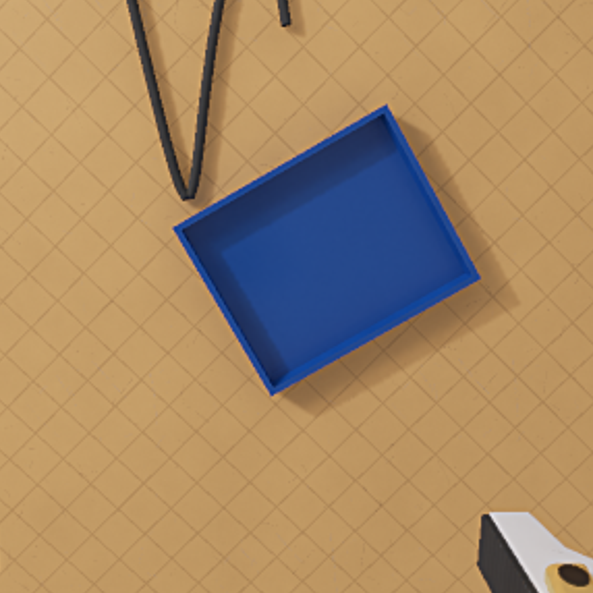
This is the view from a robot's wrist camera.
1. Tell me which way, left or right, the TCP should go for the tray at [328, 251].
right
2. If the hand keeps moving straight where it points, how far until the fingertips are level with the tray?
roughly 10.7 in
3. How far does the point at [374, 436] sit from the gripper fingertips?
roughly 11.7 in
